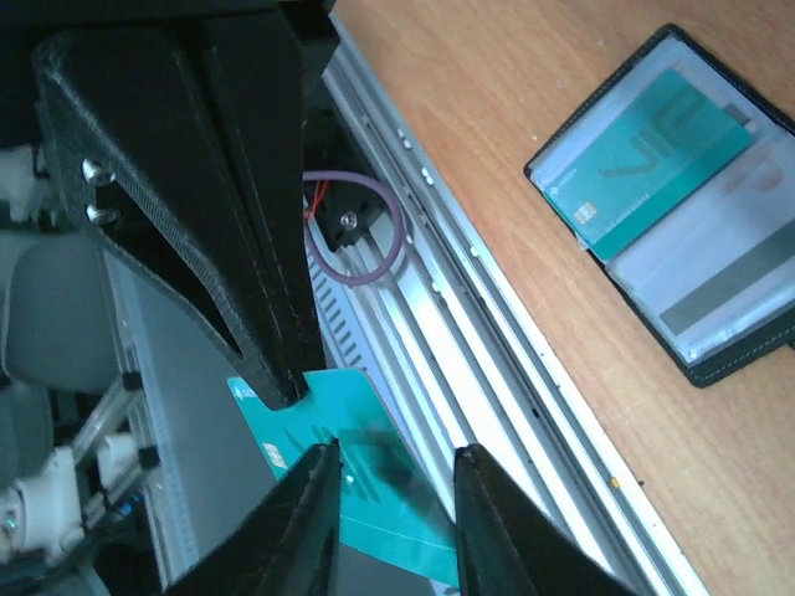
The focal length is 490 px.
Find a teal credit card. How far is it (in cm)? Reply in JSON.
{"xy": [672, 139], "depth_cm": 23.6}
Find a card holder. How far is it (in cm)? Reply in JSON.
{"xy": [668, 173], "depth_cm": 23.7}
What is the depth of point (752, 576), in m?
0.22
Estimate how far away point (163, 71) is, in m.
0.09
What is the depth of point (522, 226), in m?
0.30
